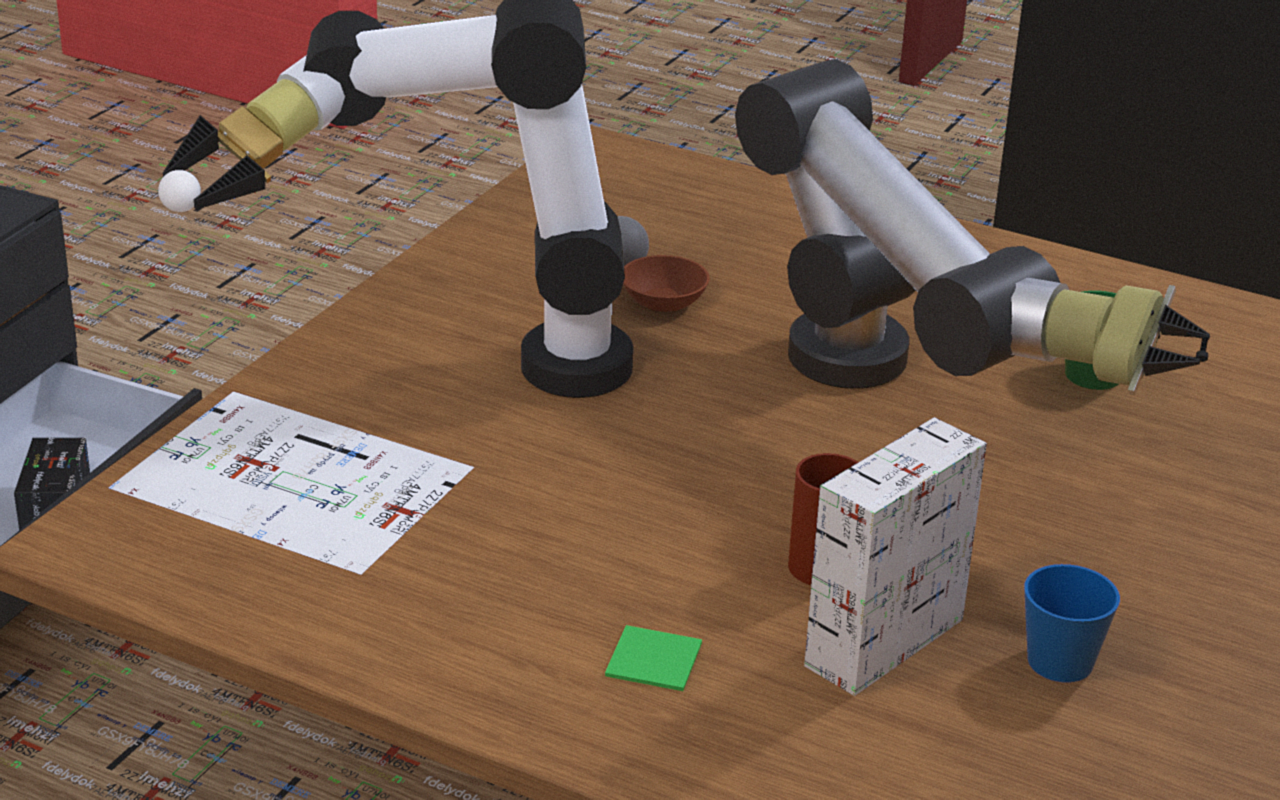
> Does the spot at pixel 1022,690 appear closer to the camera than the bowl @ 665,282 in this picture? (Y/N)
Y.
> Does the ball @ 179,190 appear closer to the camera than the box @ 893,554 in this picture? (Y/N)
N.
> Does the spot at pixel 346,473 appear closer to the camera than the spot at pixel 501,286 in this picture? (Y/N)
Y.
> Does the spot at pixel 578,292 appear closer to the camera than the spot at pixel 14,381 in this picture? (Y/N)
Y.
